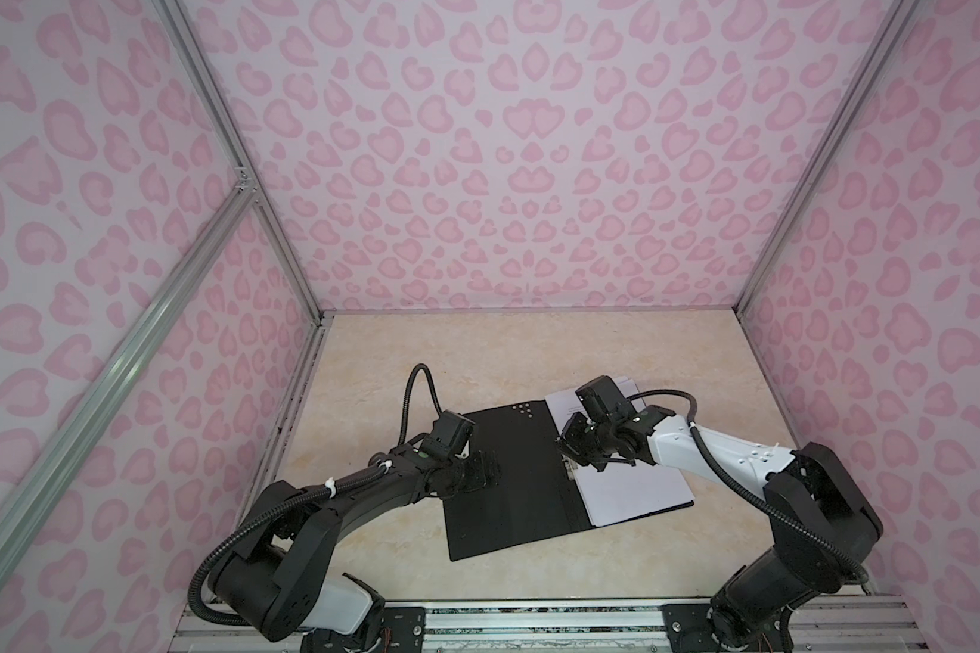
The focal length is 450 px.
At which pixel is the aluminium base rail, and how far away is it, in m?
(822, 633), 0.747 m
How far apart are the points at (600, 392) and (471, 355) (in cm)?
49.2
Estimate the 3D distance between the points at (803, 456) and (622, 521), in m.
0.445
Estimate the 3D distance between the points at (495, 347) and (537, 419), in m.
0.242
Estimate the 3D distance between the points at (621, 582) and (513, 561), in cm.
19.8
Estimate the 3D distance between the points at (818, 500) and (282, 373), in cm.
111.3
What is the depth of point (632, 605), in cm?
78.0
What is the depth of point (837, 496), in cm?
46.8
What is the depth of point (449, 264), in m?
1.158
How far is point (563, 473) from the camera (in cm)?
92.7
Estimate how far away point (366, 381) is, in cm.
109.3
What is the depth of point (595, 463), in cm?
80.5
